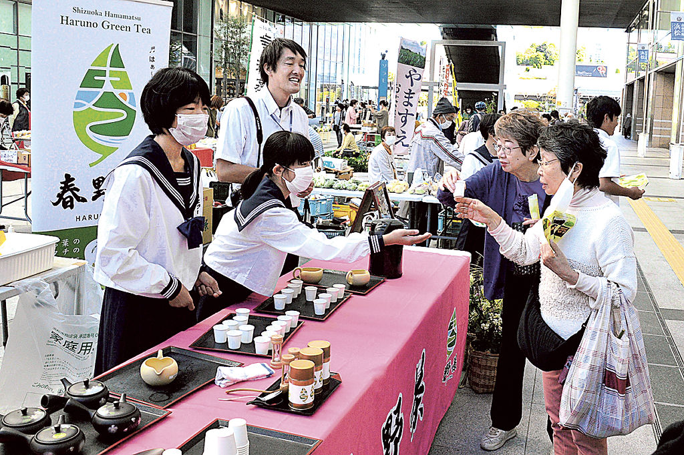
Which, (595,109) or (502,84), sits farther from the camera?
(502,84)

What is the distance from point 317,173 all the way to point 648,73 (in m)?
22.6

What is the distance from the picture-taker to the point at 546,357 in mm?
2221

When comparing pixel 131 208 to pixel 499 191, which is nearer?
pixel 131 208

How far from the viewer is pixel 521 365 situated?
289 cm

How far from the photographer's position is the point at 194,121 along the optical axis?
2.19m

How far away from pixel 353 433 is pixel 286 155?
3.66ft

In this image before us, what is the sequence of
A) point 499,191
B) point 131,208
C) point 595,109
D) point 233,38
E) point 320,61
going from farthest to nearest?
point 320,61 > point 233,38 > point 595,109 > point 499,191 > point 131,208

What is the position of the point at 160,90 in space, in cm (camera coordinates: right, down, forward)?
(-61, -46, 216)

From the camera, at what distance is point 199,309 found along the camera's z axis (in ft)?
7.82

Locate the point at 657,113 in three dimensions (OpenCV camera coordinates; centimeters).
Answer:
(1181, -426, 2391)

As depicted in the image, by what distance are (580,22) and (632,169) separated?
13.7m

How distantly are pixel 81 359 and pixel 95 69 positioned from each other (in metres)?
1.48

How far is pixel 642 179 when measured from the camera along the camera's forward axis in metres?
4.45

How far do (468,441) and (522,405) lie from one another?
60 cm

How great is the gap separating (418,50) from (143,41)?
610 cm

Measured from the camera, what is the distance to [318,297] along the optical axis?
2.52m

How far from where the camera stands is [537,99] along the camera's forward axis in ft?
86.2

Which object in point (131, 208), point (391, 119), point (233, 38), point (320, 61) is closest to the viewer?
point (131, 208)

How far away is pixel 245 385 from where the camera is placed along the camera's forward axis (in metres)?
1.74

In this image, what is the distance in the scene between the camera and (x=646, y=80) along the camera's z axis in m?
26.8

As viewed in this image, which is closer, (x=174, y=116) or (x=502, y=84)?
(x=174, y=116)

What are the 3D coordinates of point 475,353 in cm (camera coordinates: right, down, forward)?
(77, 72, 368)
